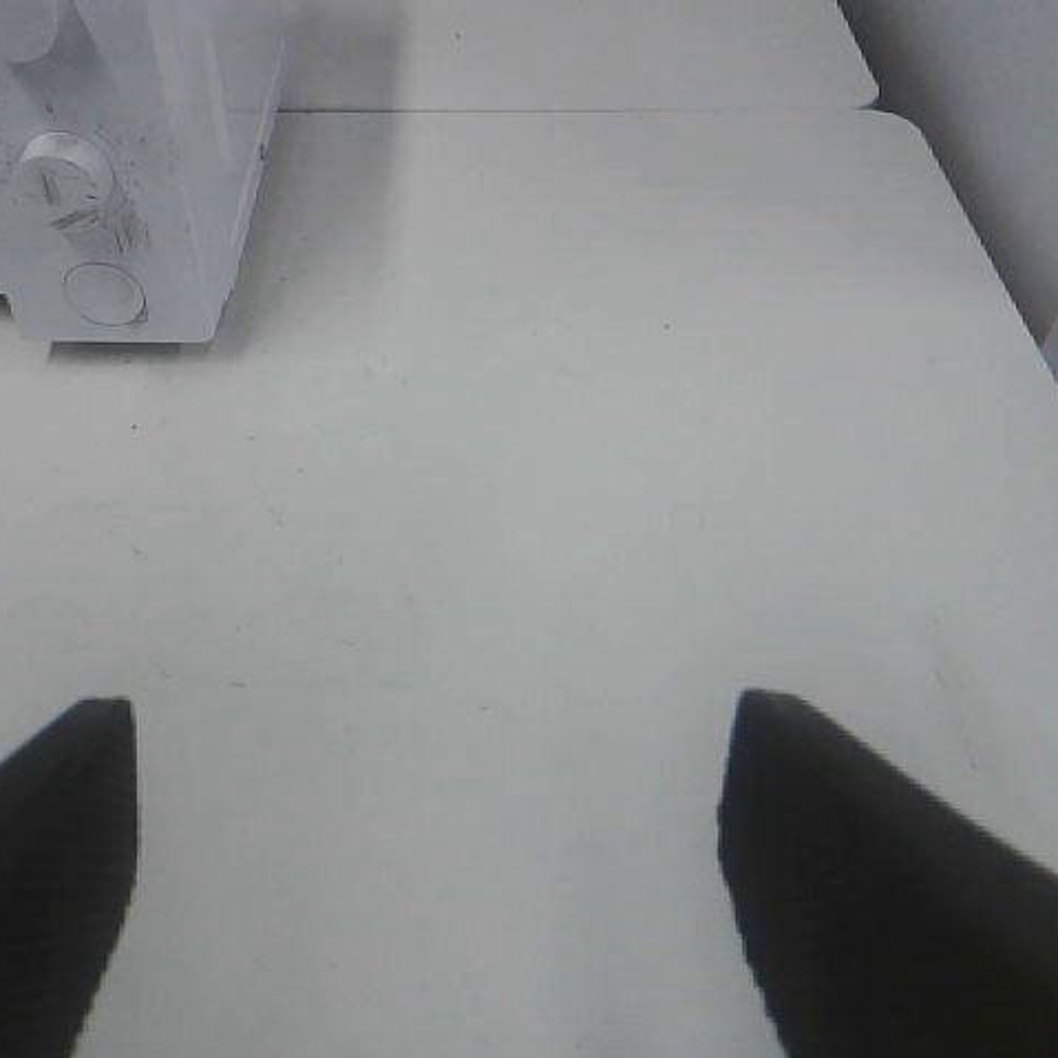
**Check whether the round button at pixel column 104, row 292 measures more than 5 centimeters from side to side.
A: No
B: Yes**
A: No

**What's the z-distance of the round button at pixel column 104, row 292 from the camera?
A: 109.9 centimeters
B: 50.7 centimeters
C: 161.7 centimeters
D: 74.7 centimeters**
B: 50.7 centimeters

